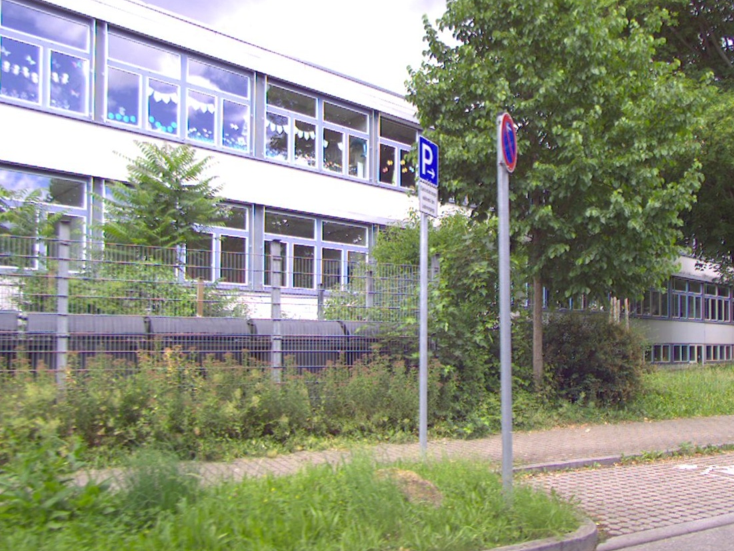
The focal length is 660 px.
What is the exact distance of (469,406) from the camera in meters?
8.91

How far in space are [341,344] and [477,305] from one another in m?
3.53

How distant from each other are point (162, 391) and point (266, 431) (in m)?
1.28

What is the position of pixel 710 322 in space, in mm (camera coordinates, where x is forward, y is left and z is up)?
(41935, -22614, -2965)

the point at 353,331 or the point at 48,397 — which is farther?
the point at 353,331

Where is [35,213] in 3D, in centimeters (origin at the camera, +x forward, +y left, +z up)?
(1154, 558, 99)

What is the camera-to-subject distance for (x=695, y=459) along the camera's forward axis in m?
7.12

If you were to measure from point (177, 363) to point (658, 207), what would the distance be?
6180 millimetres

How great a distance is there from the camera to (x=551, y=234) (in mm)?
9344

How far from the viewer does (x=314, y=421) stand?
7850 mm

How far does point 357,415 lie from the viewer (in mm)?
8021

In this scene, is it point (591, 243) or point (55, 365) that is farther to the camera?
point (591, 243)

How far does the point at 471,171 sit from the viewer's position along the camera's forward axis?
9695mm

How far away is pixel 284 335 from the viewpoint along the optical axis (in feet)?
29.1

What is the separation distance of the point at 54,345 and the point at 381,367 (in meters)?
3.78

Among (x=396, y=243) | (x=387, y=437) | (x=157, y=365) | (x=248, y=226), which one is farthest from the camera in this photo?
(x=248, y=226)

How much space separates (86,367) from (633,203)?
6.68 meters

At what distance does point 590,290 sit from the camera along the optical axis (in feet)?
30.7

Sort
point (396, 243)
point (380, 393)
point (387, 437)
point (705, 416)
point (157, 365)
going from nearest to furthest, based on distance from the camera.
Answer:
point (157, 365) < point (387, 437) < point (380, 393) < point (705, 416) < point (396, 243)

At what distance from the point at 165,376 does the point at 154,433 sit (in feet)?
1.88

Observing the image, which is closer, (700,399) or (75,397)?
(75,397)

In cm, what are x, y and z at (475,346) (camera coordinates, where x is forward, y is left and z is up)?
(1033, -173, -109)

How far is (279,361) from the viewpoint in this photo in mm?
8904
